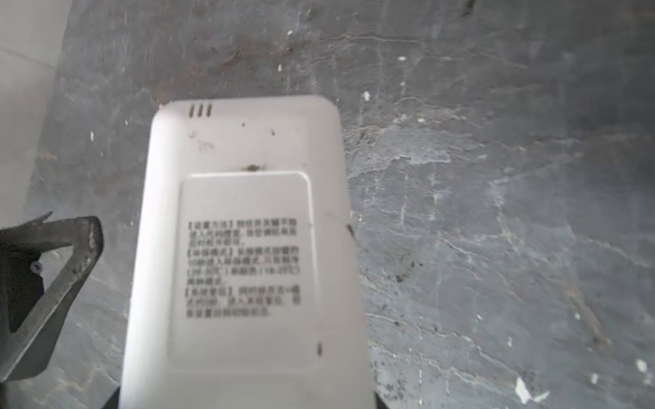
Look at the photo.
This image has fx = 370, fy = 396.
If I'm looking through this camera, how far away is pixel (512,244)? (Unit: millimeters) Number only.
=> 196
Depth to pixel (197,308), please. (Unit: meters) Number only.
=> 0.075
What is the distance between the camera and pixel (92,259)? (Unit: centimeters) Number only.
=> 13.1
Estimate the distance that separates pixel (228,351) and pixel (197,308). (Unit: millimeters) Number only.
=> 11
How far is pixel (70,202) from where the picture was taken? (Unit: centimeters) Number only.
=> 39.3
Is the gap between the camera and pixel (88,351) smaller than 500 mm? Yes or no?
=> yes
